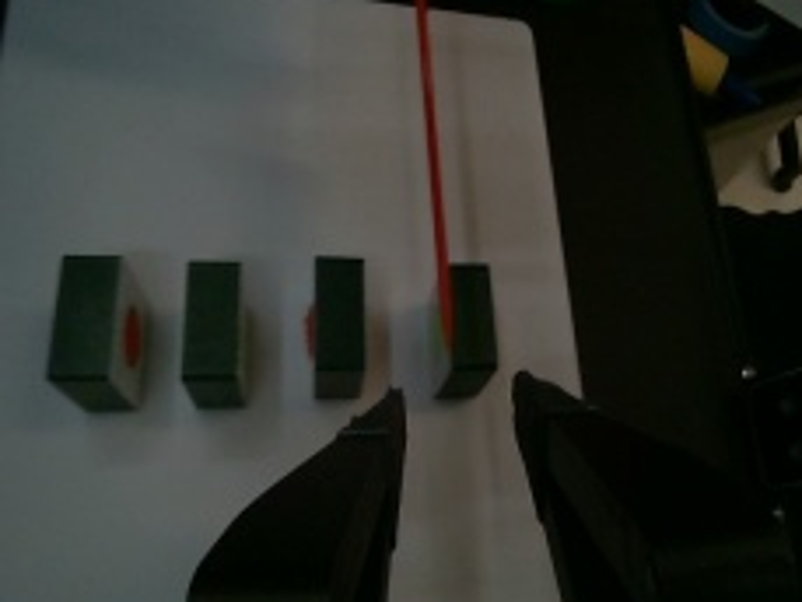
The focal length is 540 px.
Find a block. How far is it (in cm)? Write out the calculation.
Location: (99, 344)
Edges: (54, 329), (145, 337)
Size in pixels = sqrt((145 - 54)**2 + (337 - 329)**2) = 91 px
Actual size ~ 3.0 cm
Depth = focal length * actual size / size in pixels = 540 * 3.0 / 91 = 17.8 cm
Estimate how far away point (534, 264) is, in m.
0.262
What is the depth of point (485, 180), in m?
0.269
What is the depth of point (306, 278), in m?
0.235
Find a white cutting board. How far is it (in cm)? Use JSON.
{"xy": [159, 124], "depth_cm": 23.9}
